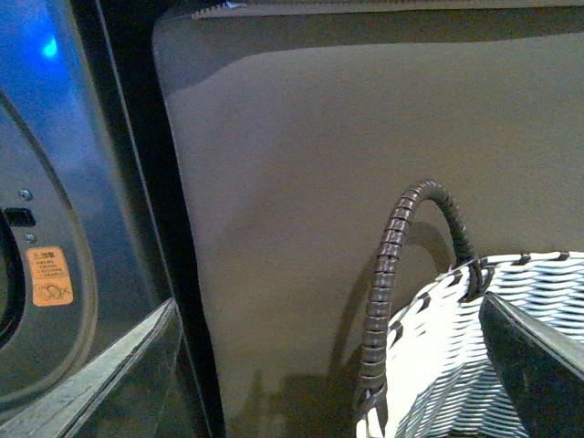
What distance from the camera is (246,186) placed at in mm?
265

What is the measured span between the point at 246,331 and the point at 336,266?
10.8 centimetres

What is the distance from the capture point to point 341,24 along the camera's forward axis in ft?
0.695

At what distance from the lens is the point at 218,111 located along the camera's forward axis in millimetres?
240

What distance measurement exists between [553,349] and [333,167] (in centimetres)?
19.3

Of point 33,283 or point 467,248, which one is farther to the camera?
point 33,283

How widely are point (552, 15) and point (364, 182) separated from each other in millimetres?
141

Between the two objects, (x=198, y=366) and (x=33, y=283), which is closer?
(x=33, y=283)

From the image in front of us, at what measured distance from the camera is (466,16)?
0.678 ft

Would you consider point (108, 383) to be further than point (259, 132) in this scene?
No

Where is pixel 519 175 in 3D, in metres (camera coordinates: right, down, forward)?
(0.158, -0.033, 0.251)

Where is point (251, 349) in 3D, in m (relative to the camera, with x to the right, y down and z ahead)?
(-0.038, 0.118, 0.341)

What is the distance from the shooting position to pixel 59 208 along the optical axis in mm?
265

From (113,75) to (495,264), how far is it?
0.295m

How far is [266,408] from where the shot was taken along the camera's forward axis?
37.8 centimetres

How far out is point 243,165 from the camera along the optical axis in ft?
0.844

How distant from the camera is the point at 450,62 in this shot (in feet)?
0.713

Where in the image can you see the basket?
[474, 365]
